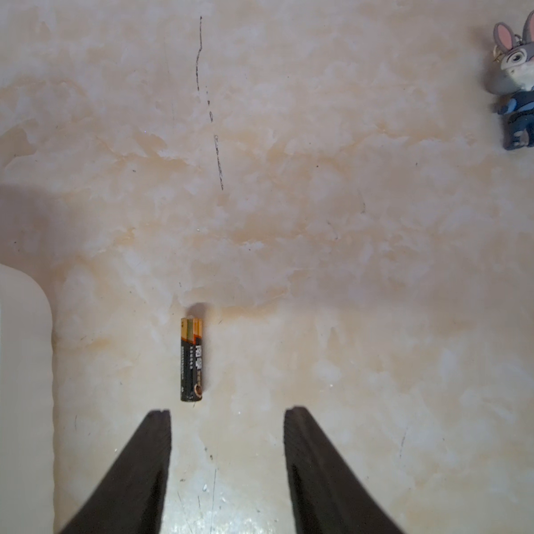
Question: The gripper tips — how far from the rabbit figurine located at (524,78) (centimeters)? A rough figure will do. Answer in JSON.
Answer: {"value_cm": 29}

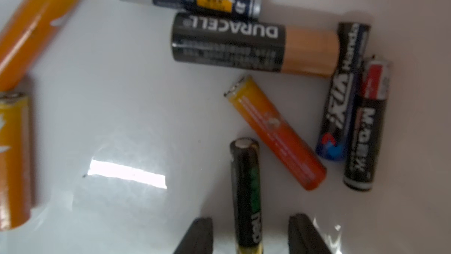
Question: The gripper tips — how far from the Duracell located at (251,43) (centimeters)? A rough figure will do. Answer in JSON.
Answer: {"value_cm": 7}

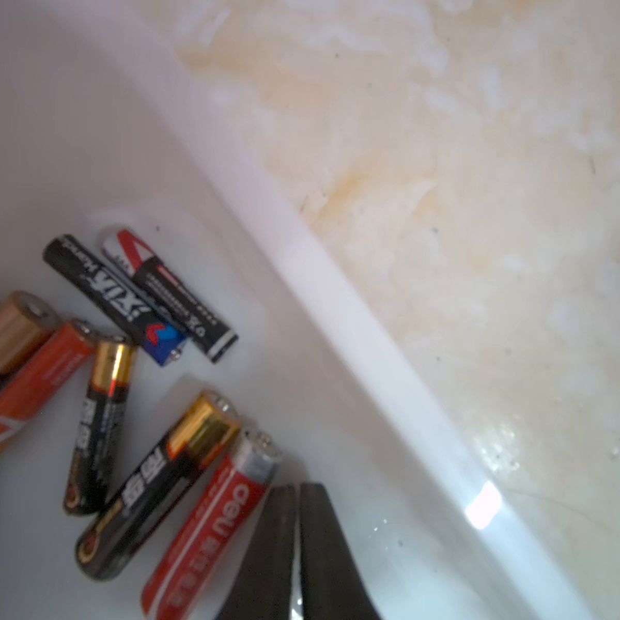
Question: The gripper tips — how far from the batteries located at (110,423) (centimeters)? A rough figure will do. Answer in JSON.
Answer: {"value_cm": 5}

